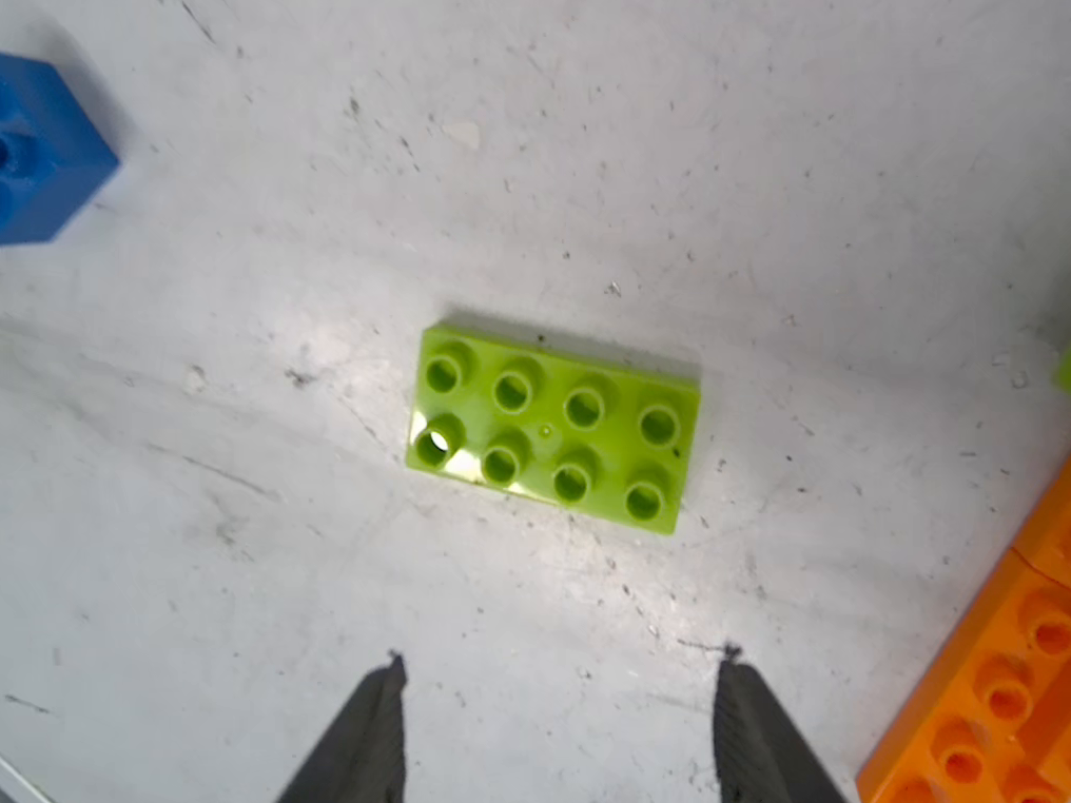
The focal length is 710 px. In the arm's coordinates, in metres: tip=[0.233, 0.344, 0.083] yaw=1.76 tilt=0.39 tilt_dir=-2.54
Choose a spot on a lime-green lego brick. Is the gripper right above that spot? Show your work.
Lime-green lego brick: pixel (534, 423)
Going straight down, the gripper lands at: (615, 525)
Gap right in the picture ≈ -0.019 m
Gap up in the picture ≈ 0.020 m
Picture right, in the arm's axes = (cos(yaw), sin(yaw)) = (cos(1.76), sin(1.76)) = (-0.188, 0.982)
Picture up, in the arm's axes = (-sin(yaw), cos(yaw)) = (-0.982, -0.188)
Move = gap right * picture right + gap up * picture up = -0.019 * (-0.188, 0.982) + 0.020 * (-0.982, -0.188) = (-0.016, -0.022) m
Target = tip + move = (0.233, 0.344) + (-0.016, -0.022) = (0.217, 0.322) m
Distance to move = sqrt((-0.016)^2 + (-0.022)^2) = 0.027 m
Lined up (within 0.02 m)? 0.027 >= 0.02, so no
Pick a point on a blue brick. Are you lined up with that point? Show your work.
Blue brick: pixel (7, 147)
Going straight down, the gripper lands at: (615, 525)
Gap right in the picture ≈ -0.142 m
Gap up in the picture ≈ 0.075 m
Picture right, in the arm's axes = (cos(yaw), sin(yaw)) = (cos(1.76), sin(1.76)) = (-0.188, 0.982)
Picture up, in the arm's axes = (-sin(yaw), cos(yaw)) = (-0.982, -0.188)
Move = gap right * picture right + gap up * picture up = -0.142 * (-0.188, 0.982) + 0.075 * (-0.982, -0.188) = (-0.047, -0.154) m
Target = tip + move = (0.233, 0.344) + (-0.047, -0.154) = (0.186, 0.190) m
Distance to move = sqrt((-0.047)^2 + (-0.154)^2) = 0.161 m
Lined up (within 0.02 m)? 0.161 >= 0.02, so no
